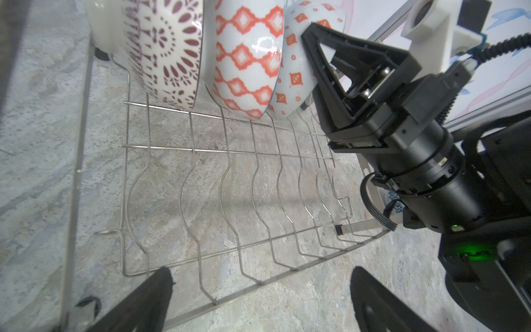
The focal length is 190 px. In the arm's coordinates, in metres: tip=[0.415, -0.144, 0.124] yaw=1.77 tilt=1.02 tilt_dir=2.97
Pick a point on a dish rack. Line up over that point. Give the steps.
Dish rack: pixel (312, 238)
Where the gripper would land: (199, 273)
Offset right in the image: about 0.159 m
Offset up in the image: about 0.041 m
Image right, in the arm's axes = (cos(yaw), sin(yaw)) = (cos(1.77), sin(1.77)) = (-0.198, 0.980)
Image up, in the arm's axes = (-sin(yaw), cos(yaw)) = (-0.980, -0.198)
Move = offset right * image right + offset up * image up = 0.159 * (-0.198, 0.980) + 0.041 * (-0.980, -0.198) = (-0.072, 0.148) m
Goal = tip + move = (0.415, -0.144) + (-0.072, 0.148) = (0.343, 0.004) m
Length of the move = sqrt((-0.072)^2 + 0.148^2) = 0.165 m
Already lined up (within 0.02 m)? 0.165 >= 0.02, so no
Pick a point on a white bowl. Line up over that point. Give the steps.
White bowl: pixel (297, 81)
Where the gripper would land: (199, 273)
Offset right in the image: about 0.033 m
Offset up in the image: about 0.142 m
Image right, in the arm's axes = (cos(yaw), sin(yaw)) = (cos(1.77), sin(1.77)) = (-0.198, 0.980)
Image up, in the arm's axes = (-sin(yaw), cos(yaw)) = (-0.980, -0.198)
Move = offset right * image right + offset up * image up = 0.033 * (-0.198, 0.980) + 0.142 * (-0.980, -0.198) = (-0.146, 0.004) m
Goal = tip + move = (0.415, -0.144) + (-0.146, 0.004) = (0.269, -0.140) m
Length of the move = sqrt((-0.146)^2 + 0.004^2) = 0.146 m
Already lined up (within 0.02 m)? 0.146 >= 0.02, so no
